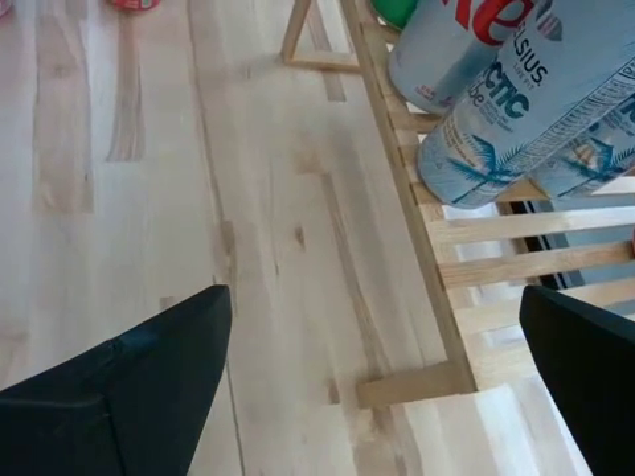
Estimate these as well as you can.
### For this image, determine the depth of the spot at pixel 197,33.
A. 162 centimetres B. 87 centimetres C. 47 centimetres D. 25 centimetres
C. 47 centimetres

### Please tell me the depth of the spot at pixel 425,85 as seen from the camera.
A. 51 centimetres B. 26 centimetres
B. 26 centimetres

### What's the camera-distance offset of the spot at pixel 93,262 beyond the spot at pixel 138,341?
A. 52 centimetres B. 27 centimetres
B. 27 centimetres

